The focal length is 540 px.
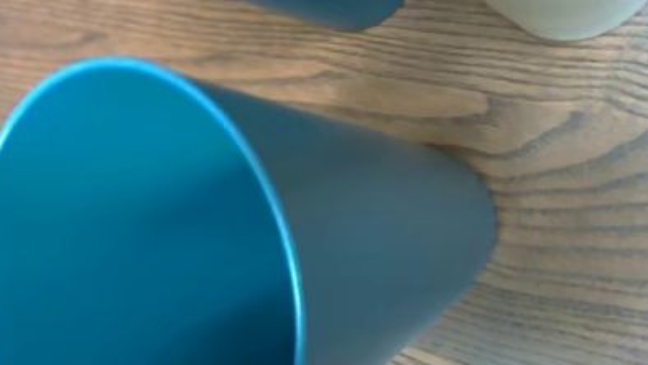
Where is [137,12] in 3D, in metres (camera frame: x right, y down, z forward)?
(-0.111, -0.102, 0.343)

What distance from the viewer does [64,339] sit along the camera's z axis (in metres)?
0.137

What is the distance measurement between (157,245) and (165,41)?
20.1cm

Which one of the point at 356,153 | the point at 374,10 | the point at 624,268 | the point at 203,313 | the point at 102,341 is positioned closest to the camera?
the point at 356,153

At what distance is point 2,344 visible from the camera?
127 mm

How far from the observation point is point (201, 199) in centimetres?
17.2

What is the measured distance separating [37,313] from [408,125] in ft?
0.554

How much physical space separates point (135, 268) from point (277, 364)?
0.167 feet

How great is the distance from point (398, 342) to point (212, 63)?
227 mm

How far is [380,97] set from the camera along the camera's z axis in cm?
25.7

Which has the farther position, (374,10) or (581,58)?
(374,10)

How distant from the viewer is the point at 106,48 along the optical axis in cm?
35.9

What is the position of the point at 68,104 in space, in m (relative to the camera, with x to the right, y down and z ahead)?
(-0.052, -0.016, 0.117)

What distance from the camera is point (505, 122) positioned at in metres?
0.225

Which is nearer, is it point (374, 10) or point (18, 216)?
point (18, 216)

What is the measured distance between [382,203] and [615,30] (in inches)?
5.89

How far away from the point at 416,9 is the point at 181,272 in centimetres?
15.8

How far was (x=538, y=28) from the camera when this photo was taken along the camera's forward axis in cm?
19.4

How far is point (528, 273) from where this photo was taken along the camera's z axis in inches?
8.67

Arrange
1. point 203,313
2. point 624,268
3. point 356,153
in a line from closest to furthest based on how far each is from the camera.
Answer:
point 356,153
point 203,313
point 624,268

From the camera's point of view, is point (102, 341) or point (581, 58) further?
point (581, 58)

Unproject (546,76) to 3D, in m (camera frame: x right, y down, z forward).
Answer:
(0.093, -0.044, 0.217)

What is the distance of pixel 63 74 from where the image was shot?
10.9cm
